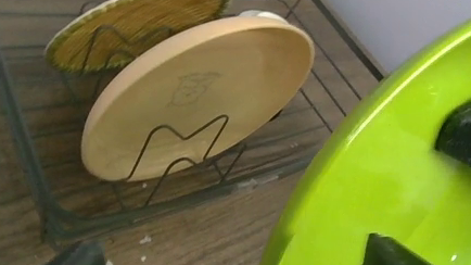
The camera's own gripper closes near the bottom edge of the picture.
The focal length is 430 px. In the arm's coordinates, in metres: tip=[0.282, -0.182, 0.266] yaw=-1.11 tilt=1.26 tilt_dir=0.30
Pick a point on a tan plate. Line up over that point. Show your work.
Tan plate: at (194, 100)
Going straight down, the gripper lands: below the picture
Offset right in the picture ≈ 0.043 m
Offset up in the picture ≈ 0.217 m
Picture right, in the arm's axes = (cos(yaw), sin(yaw)) = (cos(-1.11), sin(-1.11)) = (0.445, -0.896)
Picture up, in the arm's axes = (-sin(yaw), cos(yaw)) = (0.896, 0.445)
Move = offset right * picture right + offset up * picture up = 0.043 * (0.445, -0.896) + 0.217 * (0.896, 0.445) = (0.214, 0.058) m
New position = tip + move = (0.282, -0.182) + (0.214, 0.058) = (0.496, -0.124) m
Distance to move = sqrt(0.214^2 + 0.058^2) = 0.222 m
Lined up already (within 0.02 m)? 0.222 >= 0.02, so no
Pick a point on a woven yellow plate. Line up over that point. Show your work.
Woven yellow plate: at (135, 24)
Going straight down, the gripper lands: below the picture
Offset right in the picture ≈ -0.022 m
Offset up in the picture ≈ 0.277 m
Picture right, in the arm's axes = (cos(yaw), sin(yaw)) = (cos(-1.11), sin(-1.11)) = (0.445, -0.896)
Picture up, in the arm's axes = (-sin(yaw), cos(yaw)) = (0.896, 0.445)
Move = offset right * picture right + offset up * picture up = -0.022 * (0.445, -0.896) + 0.277 * (0.896, 0.445) = (0.238, 0.143) m
New position = tip + move = (0.282, -0.182) + (0.238, 0.143) = (0.520, -0.039) m
Distance to move = sqrt(0.238^2 + 0.143^2) = 0.278 m
Lined up already (within 0.02 m)? 0.278 >= 0.02, so no
